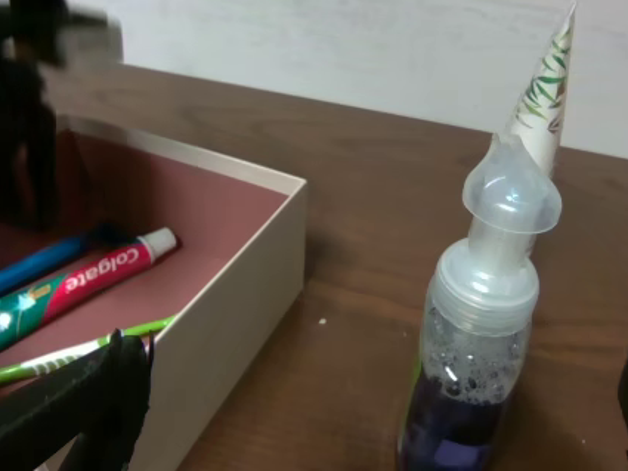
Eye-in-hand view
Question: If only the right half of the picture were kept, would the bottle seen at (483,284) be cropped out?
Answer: No.

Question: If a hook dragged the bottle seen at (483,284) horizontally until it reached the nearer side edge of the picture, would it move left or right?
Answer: Right.

